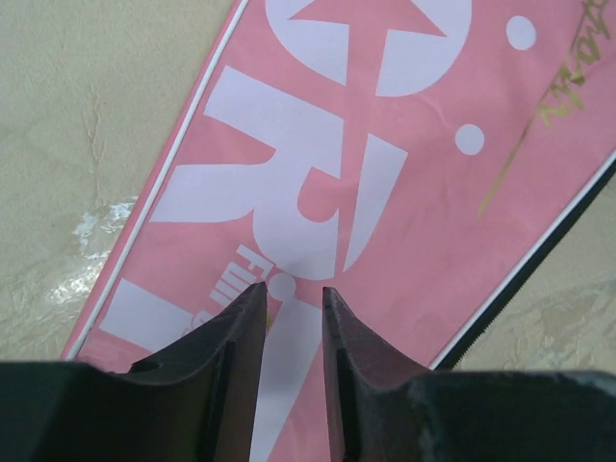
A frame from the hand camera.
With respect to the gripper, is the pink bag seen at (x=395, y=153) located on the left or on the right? Right, no doubt.
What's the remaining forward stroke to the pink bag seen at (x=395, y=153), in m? 0.076 meters more.
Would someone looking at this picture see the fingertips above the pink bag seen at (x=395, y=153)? No.
